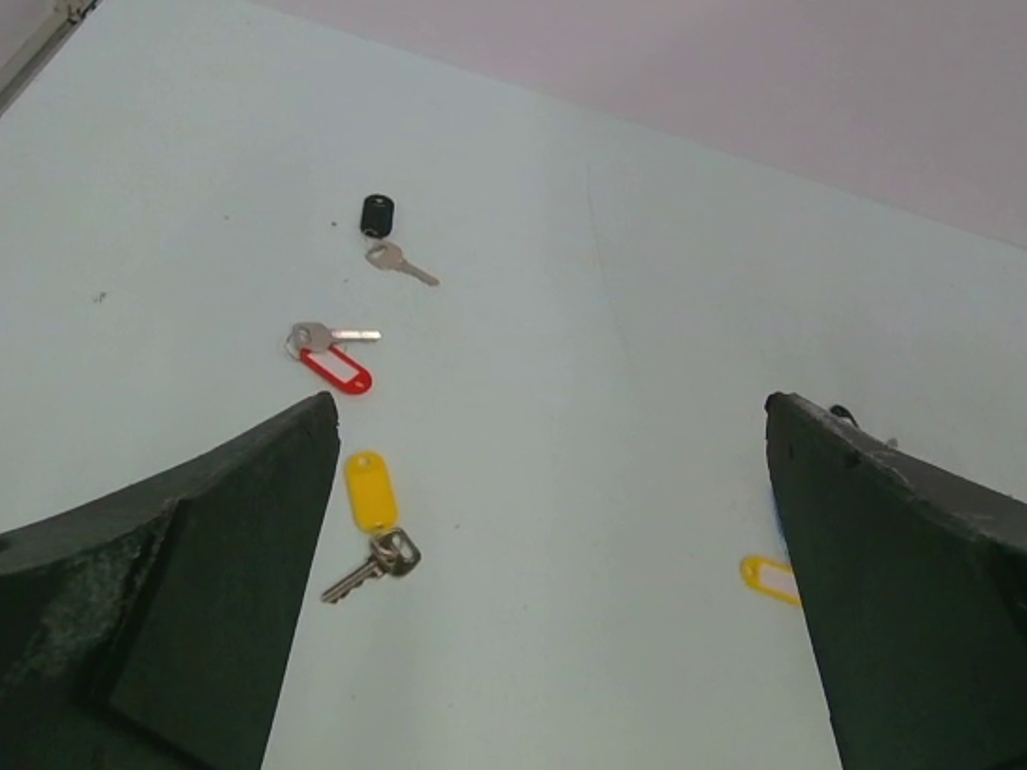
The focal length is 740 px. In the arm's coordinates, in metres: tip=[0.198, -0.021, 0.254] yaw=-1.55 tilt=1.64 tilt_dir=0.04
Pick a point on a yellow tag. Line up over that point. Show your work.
Yellow tag: pixel (765, 573)
Where the gripper would land: (356, 739)
Gap right in the image ~ 0.233 m
Gap up in the image ~ 0.112 m
Image right, in the arm's axes = (cos(yaw), sin(yaw)) = (cos(-1.55), sin(-1.55)) = (0.021, -1.000)
Image up, in the arm's axes = (-sin(yaw), cos(yaw)) = (1.000, 0.021)
Move = gap right * image right + gap up * image up = 0.233 * (0.021, -1.000) + 0.112 * (1.000, 0.021) = (0.117, -0.231) m
Goal = tip + move = (0.198, -0.021) + (0.117, -0.231) = (0.315, -0.252) m
Length of the move = sqrt(0.117**2 + (-0.231)**2) = 0.259 m
Lined up already (within 0.02 m)? 0.259 >= 0.02, so no
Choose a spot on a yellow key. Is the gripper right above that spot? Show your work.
Yellow key: pixel (372, 502)
Where the gripper would land: (356, 739)
Gap right in the image ~ -0.013 m (measured in the arm's xy plane; from this camera angle, the point appears right of the landing spot)
Gap up in the image ~ 0.113 m
Image right, in the arm's axes = (cos(yaw), sin(yaw)) = (cos(-1.55), sin(-1.55)) = (0.021, -1.000)
Image up, in the arm's axes = (-sin(yaw), cos(yaw)) = (1.000, 0.021)
Move = gap right * image right + gap up * image up = -0.013 * (0.021, -1.000) + 0.113 * (1.000, 0.021) = (0.113, 0.015) m
Goal = tip + move = (0.198, -0.021) + (0.113, 0.015) = (0.311, -0.006) m
Length of the move = sqrt(0.113**2 + 0.015**2) = 0.114 m
Lined up (within 0.02 m)? 0.114 >= 0.02, so no
